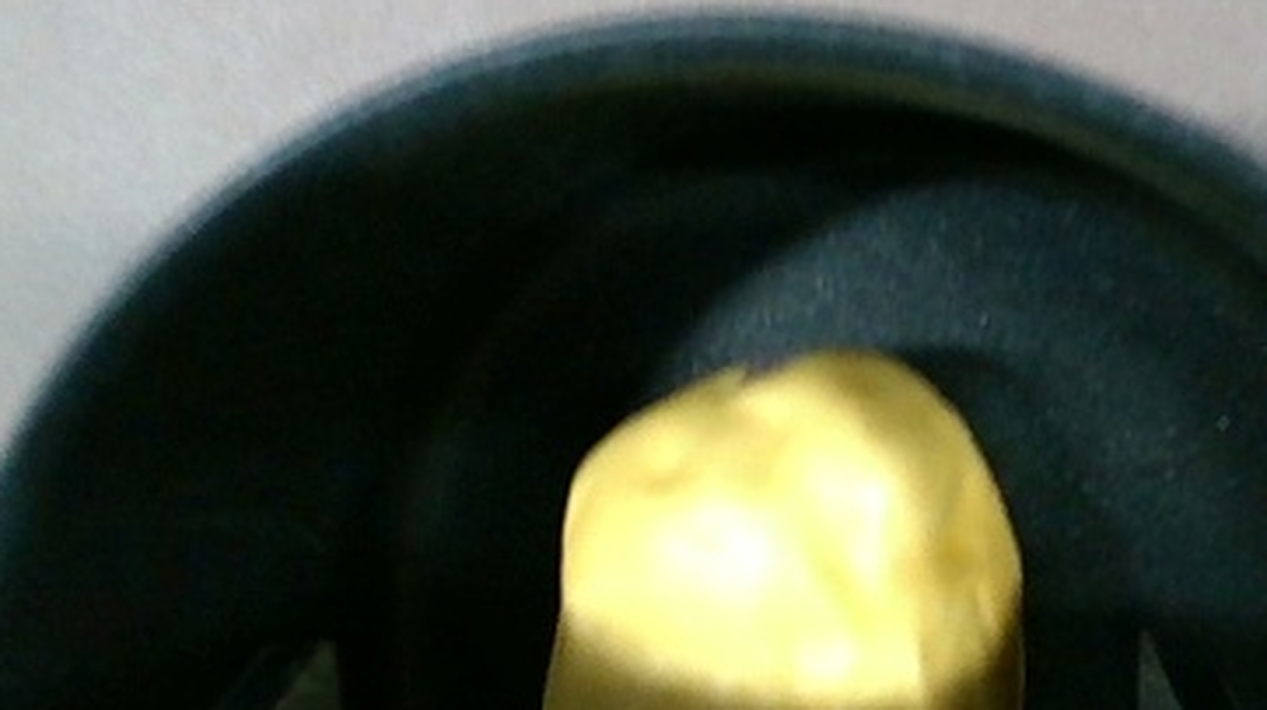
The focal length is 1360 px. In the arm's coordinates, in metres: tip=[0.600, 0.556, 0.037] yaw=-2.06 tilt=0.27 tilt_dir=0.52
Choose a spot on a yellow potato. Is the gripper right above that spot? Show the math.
Yellow potato: at (789, 652)
Where the gripper would land: (741, 659)
Error right in the image ≈ 0.008 m
Error up in the image ≈ 0.004 m
Image right, in the arm's axes = (cos(yaw), sin(yaw)) = (cos(-2.06), sin(-2.06)) = (-0.470, -0.883)
Image up, in the arm's axes = (-sin(yaw), cos(yaw)) = (0.883, -0.470)
Move = error right * image right + error up * image up = 0.008 * (-0.470, -0.883) + 0.004 * (0.883, -0.470) = (0.000, -0.009) m
New position = tip + move = (0.600, 0.556) + (0.000, -0.009) = (0.600, 0.547) m
Length of the move = sqrt(0.000^2 + (-0.009)^2) = 0.009 m
Lined up (within 0.02 m)? 0.009 < 0.02, so yes
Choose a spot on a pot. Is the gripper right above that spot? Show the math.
Pot: at (754, 75)
Where the gripper would land: (741, 659)
Error right in the image ≈ 0.005 m
Error up in the image ≈ 0.069 m
Image right, in the arm's axes = (cos(yaw), sin(yaw)) = (cos(-2.06), sin(-2.06)) = (-0.470, -0.883)
Image up, in the arm's axes = (-sin(yaw), cos(yaw)) = (0.883, -0.470)
Move = error right * image right + error up * image up = 0.005 * (-0.470, -0.883) + 0.069 * (0.883, -0.470) = (0.059, -0.037) m
New position = tip + move = (0.600, 0.556) + (0.059, -0.037) = (0.659, 0.519) m
Length of the move = sqrt(0.059^2 + (-0.037)^2) = 0.070 m
Lined up (within 0.02 m)? 0.070 >= 0.02, so no
